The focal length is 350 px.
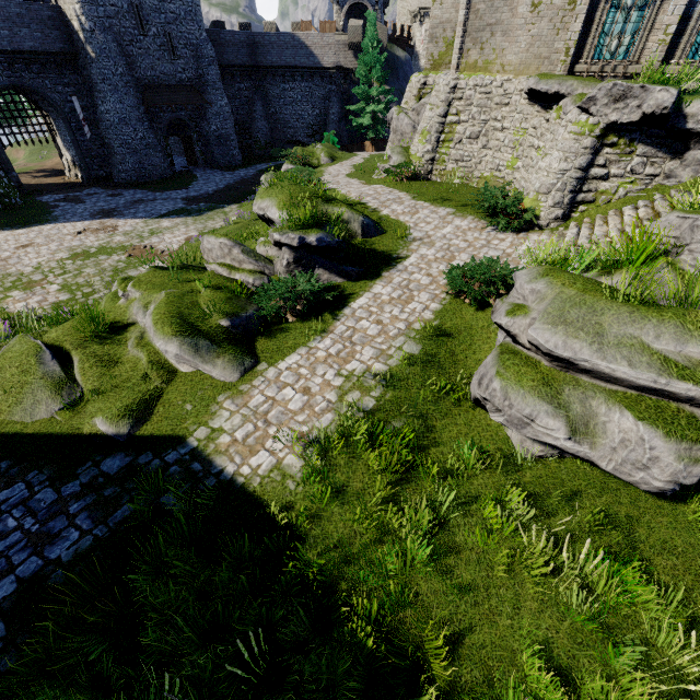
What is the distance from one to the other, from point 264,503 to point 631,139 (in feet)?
48.2

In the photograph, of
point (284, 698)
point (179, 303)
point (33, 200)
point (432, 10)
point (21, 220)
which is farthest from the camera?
point (33, 200)

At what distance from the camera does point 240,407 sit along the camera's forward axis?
22.7 feet

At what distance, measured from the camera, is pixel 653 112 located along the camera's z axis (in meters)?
9.96

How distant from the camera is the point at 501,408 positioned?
5621 mm

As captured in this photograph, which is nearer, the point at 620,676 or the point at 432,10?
the point at 620,676

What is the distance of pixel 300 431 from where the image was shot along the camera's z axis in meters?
6.48

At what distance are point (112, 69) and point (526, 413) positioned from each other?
3631 cm

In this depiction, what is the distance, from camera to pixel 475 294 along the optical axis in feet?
28.5

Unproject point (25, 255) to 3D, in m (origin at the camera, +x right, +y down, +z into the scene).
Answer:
(-15.87, -4.63, 17.12)

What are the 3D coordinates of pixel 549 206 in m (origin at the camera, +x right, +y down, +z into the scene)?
(6.94, -5.00, 12.16)

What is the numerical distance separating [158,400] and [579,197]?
1424 centimetres

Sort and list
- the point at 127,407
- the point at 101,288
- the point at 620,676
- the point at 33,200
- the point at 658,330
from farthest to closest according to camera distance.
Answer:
the point at 33,200, the point at 101,288, the point at 127,407, the point at 658,330, the point at 620,676

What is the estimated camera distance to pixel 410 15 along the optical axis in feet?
154

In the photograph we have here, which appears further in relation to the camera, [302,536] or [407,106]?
[407,106]

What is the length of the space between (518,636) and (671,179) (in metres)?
13.8

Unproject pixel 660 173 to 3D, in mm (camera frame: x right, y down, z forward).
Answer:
(9905, -5642, 11180)

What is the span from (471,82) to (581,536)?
18.9 m

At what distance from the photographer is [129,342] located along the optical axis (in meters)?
8.20

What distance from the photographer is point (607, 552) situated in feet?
16.5

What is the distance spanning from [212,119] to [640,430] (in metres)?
40.0

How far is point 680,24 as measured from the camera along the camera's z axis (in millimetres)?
12305

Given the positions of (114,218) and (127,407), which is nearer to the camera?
(127,407)
